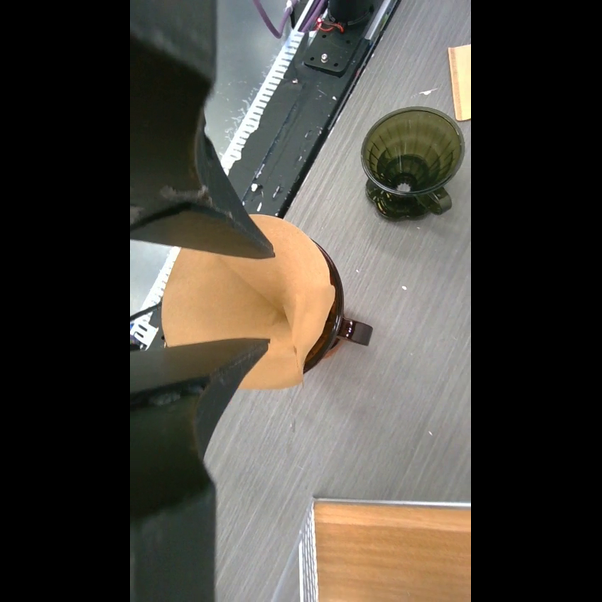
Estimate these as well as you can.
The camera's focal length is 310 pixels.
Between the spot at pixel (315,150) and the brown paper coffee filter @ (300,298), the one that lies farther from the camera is the spot at pixel (315,150).
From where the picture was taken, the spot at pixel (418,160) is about 380 mm away.
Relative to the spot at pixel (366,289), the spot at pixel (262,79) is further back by 86 mm.
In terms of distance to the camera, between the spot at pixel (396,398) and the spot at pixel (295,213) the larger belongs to the spot at pixel (295,213).
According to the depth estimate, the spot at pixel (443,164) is 340 mm from the camera.
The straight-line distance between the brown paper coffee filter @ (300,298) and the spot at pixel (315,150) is 363 mm.
